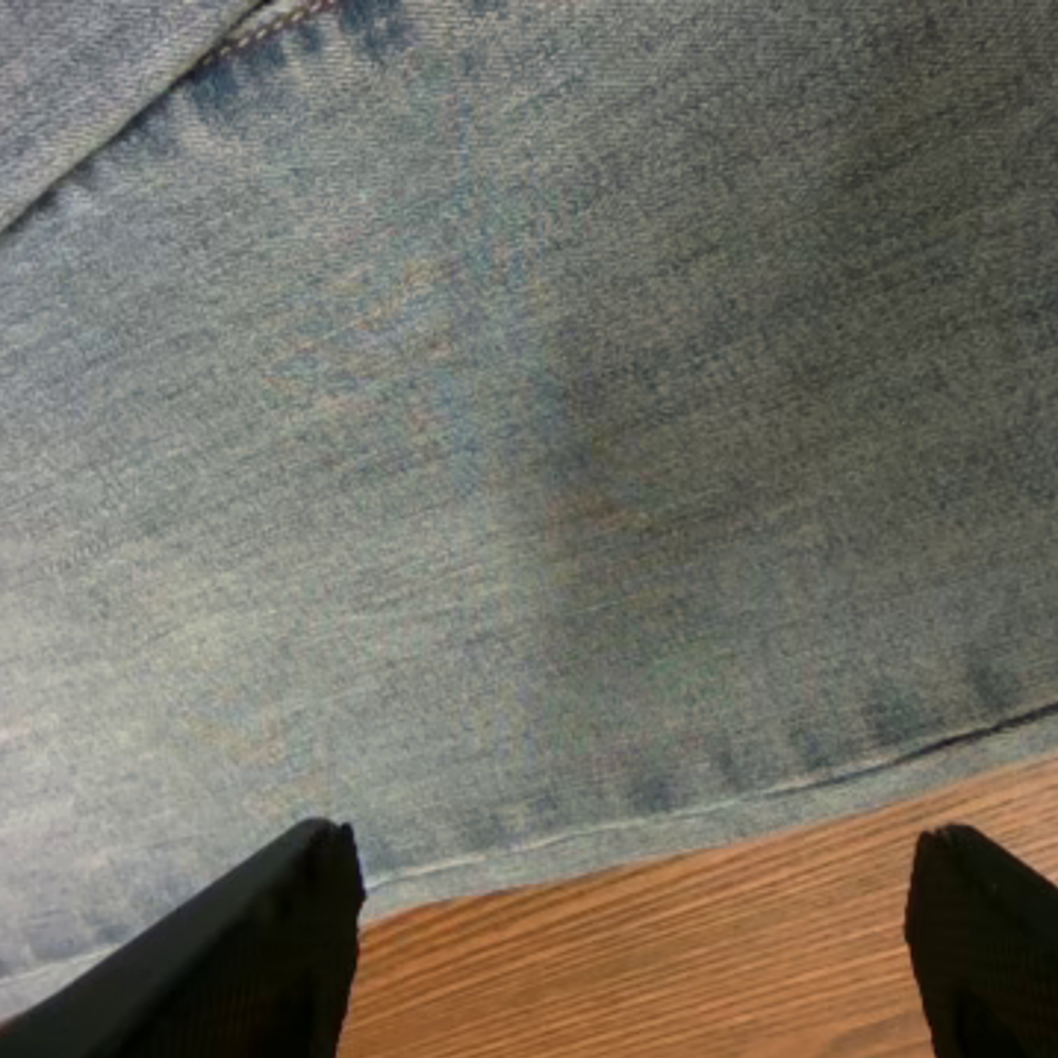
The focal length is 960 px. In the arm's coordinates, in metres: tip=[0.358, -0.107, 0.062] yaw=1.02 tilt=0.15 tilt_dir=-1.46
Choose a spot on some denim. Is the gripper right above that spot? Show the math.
Denim: pixel (635, 425)
Where the gripper would land: (683, 533)
Gap right in the picture ≈ -0.009 m
Gap up in the picture ≈ 0.018 m
Picture right, in the arm's axes = (cos(yaw), sin(yaw)) = (cos(1.02), sin(1.02)) = (0.523, 0.852)
Picture up, in the arm's axes = (-sin(yaw), cos(yaw)) = (-0.852, 0.523)
Move = gap right × picture right + gap up × picture up = -0.009 × (0.523, 0.852) + 0.018 × (-0.852, 0.523) = (-0.020, 0.002) m
Goal = tip + move = (0.358, -0.107) + (-0.020, 0.002) = (0.338, -0.105) m
Distance to move = √((-0.020)² + 0.002²) = 0.02010 m
Lined up (within 0.02 m)? 0.02010 ≥ 0.02, so no
